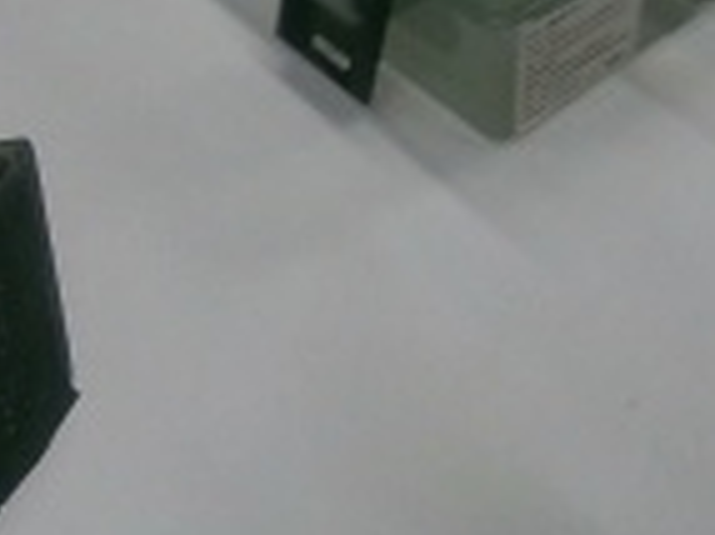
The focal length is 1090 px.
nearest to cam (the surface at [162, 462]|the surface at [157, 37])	the surface at [162, 462]
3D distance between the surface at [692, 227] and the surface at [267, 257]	7.7 cm
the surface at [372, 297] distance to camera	19.0 cm
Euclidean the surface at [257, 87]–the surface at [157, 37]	2.9 cm
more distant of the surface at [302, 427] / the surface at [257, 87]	the surface at [257, 87]
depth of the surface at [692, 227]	19.3 cm
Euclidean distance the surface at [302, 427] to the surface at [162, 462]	2.1 cm
